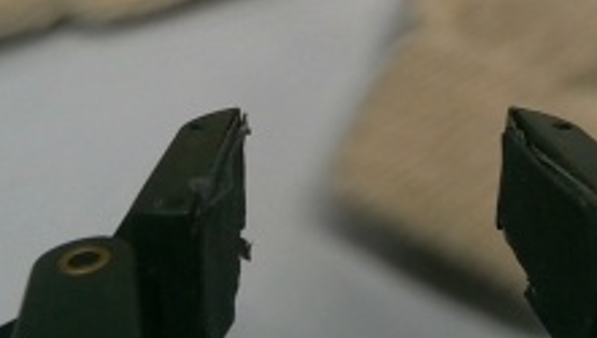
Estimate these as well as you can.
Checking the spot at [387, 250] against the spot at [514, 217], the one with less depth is the spot at [514, 217].
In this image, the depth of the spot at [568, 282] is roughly 8 cm.
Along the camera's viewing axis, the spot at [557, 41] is 15 cm out.
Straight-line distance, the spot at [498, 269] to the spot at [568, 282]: 6 cm.
